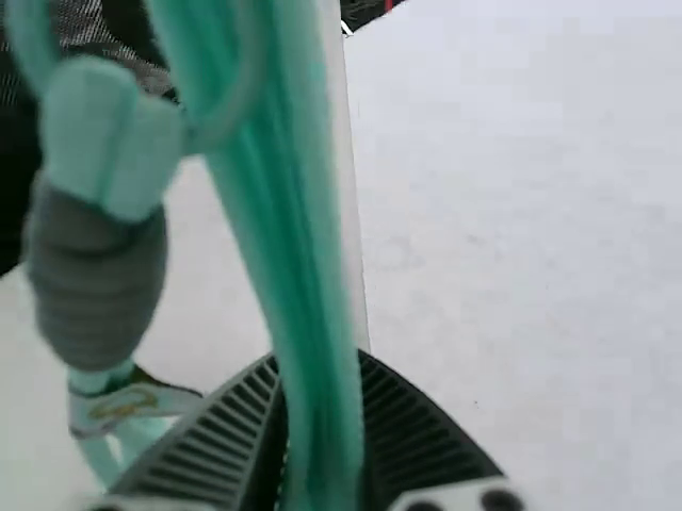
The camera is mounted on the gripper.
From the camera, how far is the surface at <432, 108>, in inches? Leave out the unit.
14.8
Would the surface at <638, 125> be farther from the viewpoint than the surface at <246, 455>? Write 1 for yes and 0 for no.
1
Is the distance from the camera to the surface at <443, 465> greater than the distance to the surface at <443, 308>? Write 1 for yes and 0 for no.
0
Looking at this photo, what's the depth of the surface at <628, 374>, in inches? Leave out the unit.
8.4
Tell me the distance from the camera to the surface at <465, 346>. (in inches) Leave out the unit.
9.8
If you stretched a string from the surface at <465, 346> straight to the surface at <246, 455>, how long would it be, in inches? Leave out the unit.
7.1
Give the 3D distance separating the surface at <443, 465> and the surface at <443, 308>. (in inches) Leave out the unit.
7.3
